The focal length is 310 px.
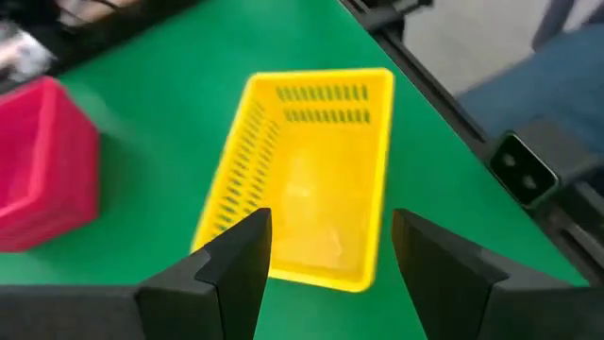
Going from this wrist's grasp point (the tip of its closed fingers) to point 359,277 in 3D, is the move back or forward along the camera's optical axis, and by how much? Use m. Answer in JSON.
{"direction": "forward", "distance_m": 0.101}

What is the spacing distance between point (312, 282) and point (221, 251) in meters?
0.108

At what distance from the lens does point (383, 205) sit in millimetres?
230

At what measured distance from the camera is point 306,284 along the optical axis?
21.9cm

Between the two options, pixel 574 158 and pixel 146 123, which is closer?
pixel 574 158

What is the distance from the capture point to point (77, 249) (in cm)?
28.9

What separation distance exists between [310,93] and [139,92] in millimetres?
248

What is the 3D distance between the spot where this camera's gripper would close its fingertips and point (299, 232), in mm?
131

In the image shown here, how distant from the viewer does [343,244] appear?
22.5 cm

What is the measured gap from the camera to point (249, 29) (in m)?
0.373

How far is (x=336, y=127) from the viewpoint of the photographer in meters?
0.266

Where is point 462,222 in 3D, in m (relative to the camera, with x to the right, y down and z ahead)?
(0.110, 0.034, 0.210)

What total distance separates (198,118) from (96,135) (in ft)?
0.427

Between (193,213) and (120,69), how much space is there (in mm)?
268

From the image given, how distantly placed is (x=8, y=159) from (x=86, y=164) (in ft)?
0.311

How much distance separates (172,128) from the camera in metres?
0.330

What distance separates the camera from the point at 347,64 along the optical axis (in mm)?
304

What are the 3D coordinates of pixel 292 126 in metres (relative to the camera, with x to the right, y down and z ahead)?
(-0.011, -0.042, 0.275)

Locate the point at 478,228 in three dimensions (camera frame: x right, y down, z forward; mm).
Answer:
(118, 37, 206)

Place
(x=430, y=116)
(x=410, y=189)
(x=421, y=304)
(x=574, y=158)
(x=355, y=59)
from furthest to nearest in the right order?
(x=355, y=59) > (x=430, y=116) > (x=410, y=189) > (x=574, y=158) > (x=421, y=304)

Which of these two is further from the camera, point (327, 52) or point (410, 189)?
point (327, 52)

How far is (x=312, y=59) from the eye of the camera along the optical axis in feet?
1.053

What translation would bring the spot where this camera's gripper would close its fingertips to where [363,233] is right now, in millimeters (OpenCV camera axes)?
(33, 25, 114)

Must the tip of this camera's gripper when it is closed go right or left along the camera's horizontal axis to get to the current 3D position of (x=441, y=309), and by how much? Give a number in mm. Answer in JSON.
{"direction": "right", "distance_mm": 24}

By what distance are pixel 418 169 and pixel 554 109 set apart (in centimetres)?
30.2

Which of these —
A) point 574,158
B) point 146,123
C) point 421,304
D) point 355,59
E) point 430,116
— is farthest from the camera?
point 146,123
